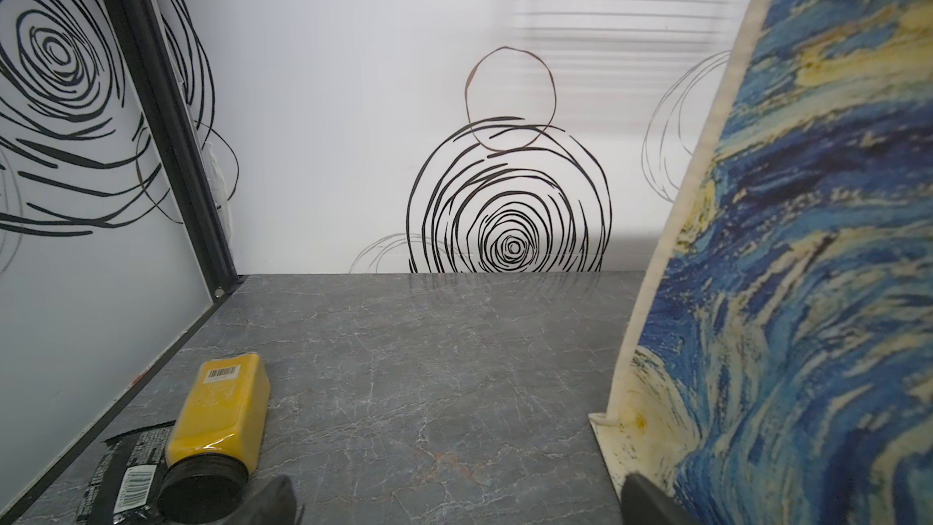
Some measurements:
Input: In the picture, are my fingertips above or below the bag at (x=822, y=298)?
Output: Below.
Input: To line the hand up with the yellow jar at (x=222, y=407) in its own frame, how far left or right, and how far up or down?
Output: 6 in left, 3 in down.
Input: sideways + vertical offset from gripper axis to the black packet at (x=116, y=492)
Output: 8 in left, 4 in down.
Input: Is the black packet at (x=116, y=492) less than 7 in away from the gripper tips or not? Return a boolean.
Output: False
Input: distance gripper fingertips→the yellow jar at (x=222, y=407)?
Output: Approximately 8 in.
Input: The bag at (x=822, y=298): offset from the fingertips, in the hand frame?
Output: 5 in right, 1 in up, 2 in forward.
